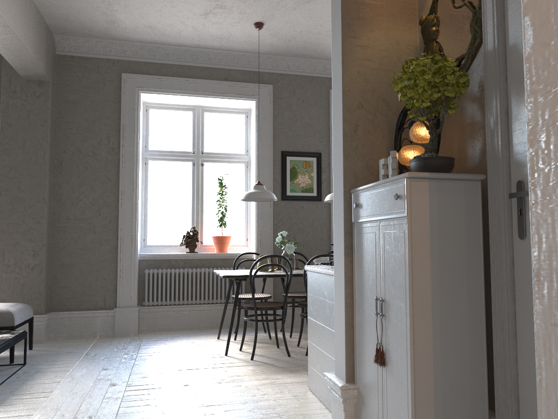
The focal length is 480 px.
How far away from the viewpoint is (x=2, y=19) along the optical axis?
3781 millimetres

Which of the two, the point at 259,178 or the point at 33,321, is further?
the point at 259,178

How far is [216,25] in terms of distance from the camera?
509cm

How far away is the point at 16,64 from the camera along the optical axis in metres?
4.71

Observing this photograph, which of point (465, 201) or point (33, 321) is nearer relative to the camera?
point (465, 201)

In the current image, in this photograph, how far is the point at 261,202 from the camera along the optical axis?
230 inches

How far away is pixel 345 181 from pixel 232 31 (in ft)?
11.0

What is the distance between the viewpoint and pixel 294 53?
582 cm

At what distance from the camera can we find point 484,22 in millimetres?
2058

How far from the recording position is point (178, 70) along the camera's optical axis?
574cm

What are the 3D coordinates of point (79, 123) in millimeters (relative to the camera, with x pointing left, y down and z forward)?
(2476, -964, 5419)

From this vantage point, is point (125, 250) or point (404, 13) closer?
point (404, 13)

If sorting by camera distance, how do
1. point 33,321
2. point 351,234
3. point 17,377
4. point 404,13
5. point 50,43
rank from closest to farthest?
point 351,234
point 404,13
point 17,377
point 33,321
point 50,43

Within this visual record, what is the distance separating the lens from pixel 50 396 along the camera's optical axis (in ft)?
10.6

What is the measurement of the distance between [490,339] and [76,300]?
459cm

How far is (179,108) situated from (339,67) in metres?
3.90

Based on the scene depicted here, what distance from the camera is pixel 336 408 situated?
2.58 metres

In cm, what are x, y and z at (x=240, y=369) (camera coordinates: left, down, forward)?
(49, 129, 392)

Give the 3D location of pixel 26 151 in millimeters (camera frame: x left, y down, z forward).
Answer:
(2878, -605, 5081)

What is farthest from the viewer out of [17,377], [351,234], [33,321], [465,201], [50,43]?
[50,43]

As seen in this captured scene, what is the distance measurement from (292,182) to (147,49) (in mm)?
2290

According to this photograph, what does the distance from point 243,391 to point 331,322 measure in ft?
2.98

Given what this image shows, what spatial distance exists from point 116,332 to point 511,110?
4.76 m
